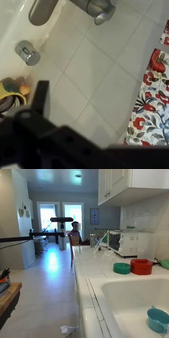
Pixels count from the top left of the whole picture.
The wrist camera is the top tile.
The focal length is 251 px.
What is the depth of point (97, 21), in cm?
55.0
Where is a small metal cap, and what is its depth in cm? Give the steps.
Location: (28, 53)
Edge pixels: (18, 42), (37, 63)
Apparent span = sqrt((37 - 18)^2 + (63 - 42)^2) = 28 px
Physical span: about 7.6 cm
Depth = focal length * physical span / apparent span = 251 * 7.6 / 28 = 68.1 cm
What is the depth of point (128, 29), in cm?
52.8
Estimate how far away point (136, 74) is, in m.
0.504
